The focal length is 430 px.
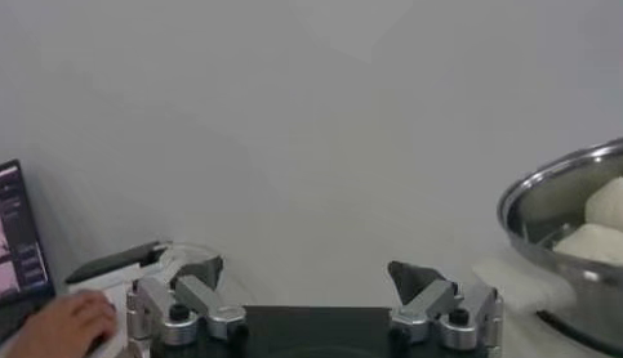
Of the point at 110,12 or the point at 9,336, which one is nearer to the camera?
the point at 9,336

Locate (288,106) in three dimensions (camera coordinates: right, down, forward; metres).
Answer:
(-0.037, -0.115, 0.666)

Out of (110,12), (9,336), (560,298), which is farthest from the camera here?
(110,12)

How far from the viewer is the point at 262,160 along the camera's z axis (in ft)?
2.259

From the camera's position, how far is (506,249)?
15.20 inches

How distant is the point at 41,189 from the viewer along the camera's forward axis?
73.9 cm

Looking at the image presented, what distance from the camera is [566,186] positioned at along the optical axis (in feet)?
1.531

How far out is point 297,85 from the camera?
65.7cm

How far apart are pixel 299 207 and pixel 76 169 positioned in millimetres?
399

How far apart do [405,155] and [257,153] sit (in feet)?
0.771

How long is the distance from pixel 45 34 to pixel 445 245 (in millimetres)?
745

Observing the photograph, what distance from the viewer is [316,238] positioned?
70.9cm

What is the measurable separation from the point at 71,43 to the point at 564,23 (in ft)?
2.477

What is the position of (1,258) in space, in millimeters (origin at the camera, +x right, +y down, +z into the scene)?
(-540, 138, 713)

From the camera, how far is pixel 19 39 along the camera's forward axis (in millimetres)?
681

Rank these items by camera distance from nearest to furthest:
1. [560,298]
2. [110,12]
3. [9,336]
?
[560,298] → [9,336] → [110,12]

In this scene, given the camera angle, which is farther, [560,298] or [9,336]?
[9,336]

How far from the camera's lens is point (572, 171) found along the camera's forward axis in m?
0.467

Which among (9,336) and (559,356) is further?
(9,336)

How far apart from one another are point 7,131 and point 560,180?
0.851 metres

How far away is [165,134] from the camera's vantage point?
0.694 m

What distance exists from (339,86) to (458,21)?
19.3 cm

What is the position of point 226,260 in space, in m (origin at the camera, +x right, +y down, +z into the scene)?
(-0.148, 0.141, 0.734)
